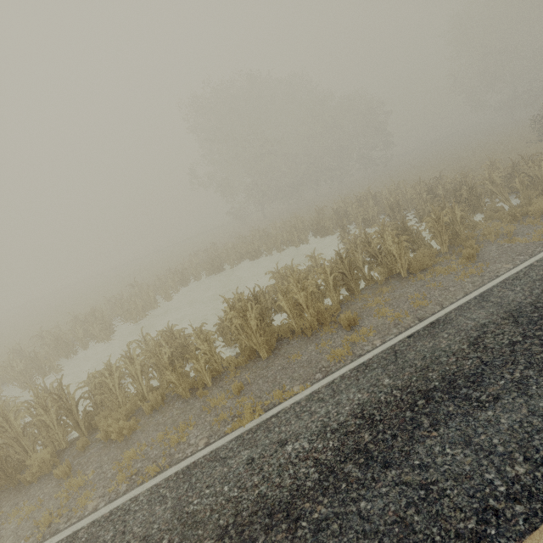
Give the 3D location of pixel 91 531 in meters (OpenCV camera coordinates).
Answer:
(-3.16, 4.56, 4.77)

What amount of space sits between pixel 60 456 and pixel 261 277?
41.4ft

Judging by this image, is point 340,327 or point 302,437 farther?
point 340,327

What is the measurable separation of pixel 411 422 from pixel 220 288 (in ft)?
52.4

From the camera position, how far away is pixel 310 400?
5.71 m

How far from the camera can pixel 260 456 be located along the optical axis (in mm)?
4871

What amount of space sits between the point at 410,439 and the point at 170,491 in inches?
167

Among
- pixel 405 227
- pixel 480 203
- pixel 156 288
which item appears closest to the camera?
pixel 405 227

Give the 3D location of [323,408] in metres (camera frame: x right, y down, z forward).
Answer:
(1.03, 2.70, 5.36)

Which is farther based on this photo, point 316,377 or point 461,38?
point 461,38

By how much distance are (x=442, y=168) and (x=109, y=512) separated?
31.3 m

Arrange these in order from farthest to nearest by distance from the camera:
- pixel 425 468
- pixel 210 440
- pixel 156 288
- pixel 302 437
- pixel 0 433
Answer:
pixel 156 288
pixel 0 433
pixel 210 440
pixel 302 437
pixel 425 468

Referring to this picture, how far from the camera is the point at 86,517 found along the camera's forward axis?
5.07 meters

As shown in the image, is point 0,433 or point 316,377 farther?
point 0,433

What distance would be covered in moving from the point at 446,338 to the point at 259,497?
4768 mm

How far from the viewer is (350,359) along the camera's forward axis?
661 centimetres

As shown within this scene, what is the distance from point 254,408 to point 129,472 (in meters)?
2.99

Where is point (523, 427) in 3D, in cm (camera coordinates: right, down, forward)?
(351, 216, 377)

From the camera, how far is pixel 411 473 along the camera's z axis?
375cm

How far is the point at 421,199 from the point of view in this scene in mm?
15039

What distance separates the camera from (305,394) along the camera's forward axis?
5.94 meters

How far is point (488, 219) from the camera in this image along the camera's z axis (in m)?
11.8
